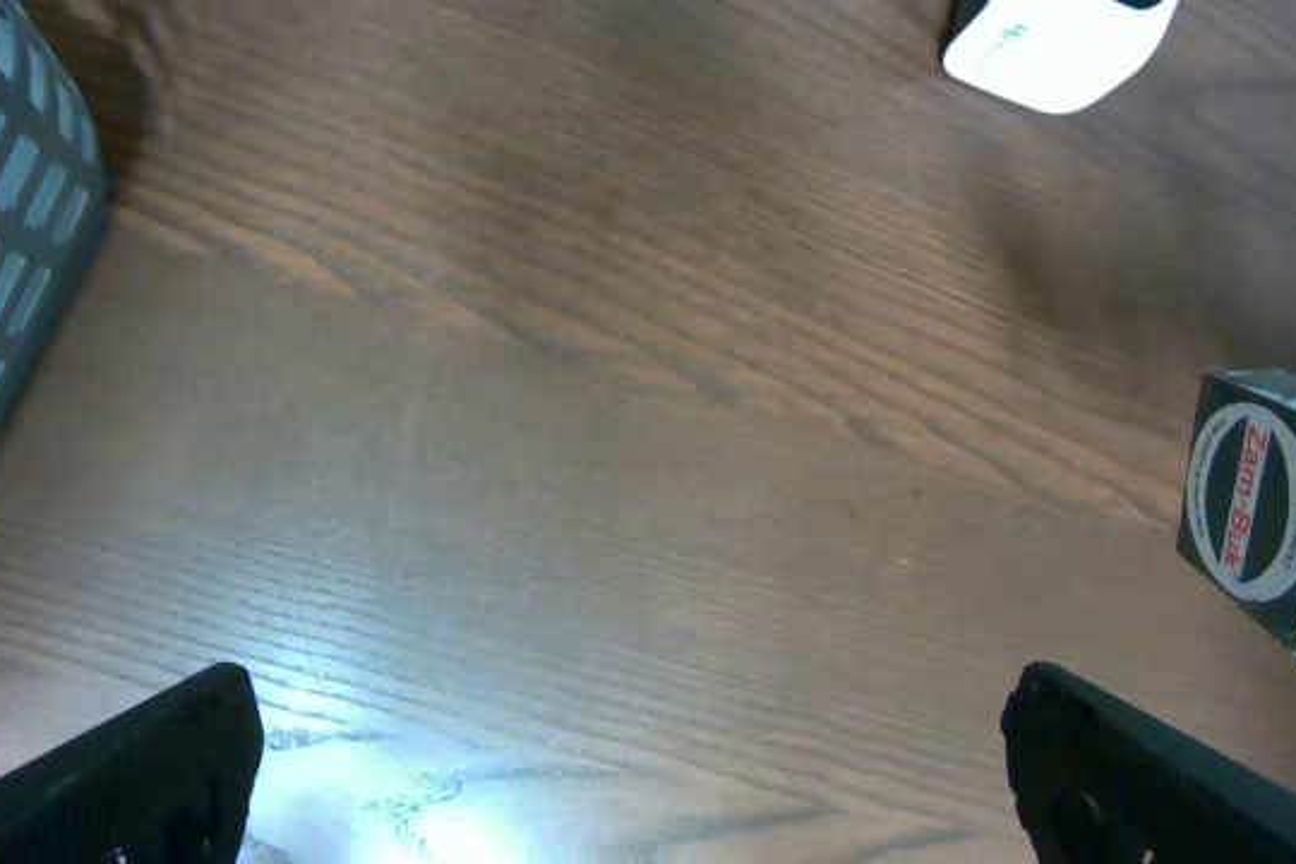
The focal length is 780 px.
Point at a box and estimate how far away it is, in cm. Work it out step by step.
Location: (1282, 519)
Opposite edges: (1282, 373), (1282, 642)
Size in pixels = 642 − 373 = 269 px
True size ≈ 7.4 cm
Distance = focal length × true size ÷ size in pixels = 780 × 7.4 ÷ 269 = 21.5 cm
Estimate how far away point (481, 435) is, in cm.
35.3
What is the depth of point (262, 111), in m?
0.336
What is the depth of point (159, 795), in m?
0.081
